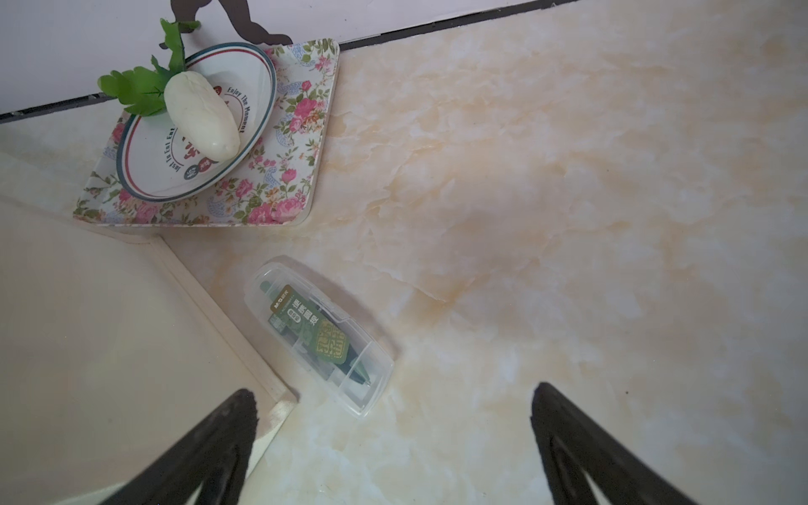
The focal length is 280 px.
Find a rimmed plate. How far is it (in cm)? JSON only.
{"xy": [164, 171], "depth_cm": 31.4}
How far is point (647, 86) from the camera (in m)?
0.230
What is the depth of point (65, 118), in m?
0.426
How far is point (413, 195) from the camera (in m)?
0.244
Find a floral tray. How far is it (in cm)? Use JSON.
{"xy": [265, 193], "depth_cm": 27.9}
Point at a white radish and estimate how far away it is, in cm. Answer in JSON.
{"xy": [200, 114], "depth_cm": 26.8}
